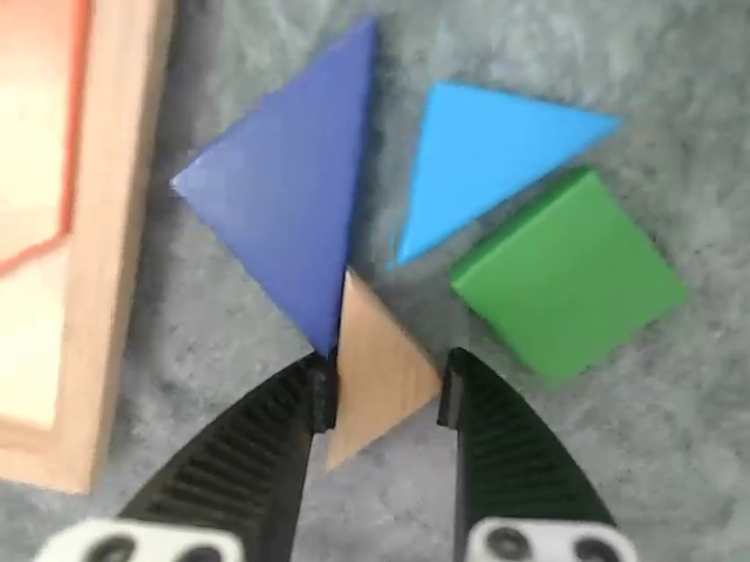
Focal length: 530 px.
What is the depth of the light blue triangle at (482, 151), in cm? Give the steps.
True size ≈ 2.5 cm
Opposite edges: (439, 83), (511, 196)
Apparent size = √((511 - 439)² + (196 - 83)²) = 134 px
Distance = focal length × true size / apparent size = 530 × 2.5 / 134 = 9.9 cm
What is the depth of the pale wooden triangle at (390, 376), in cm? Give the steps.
True size ≈ 2.3 cm
Opposite edges: (338, 371), (440, 382)
Apparent size = √((440 - 338)² + (382 - 371)²) = 103 px
Distance = focal length × true size / apparent size = 530 × 2.3 / 103 = 11.8 cm
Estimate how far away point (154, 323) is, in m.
0.119
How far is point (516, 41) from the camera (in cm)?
10.0
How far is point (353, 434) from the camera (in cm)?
12.1
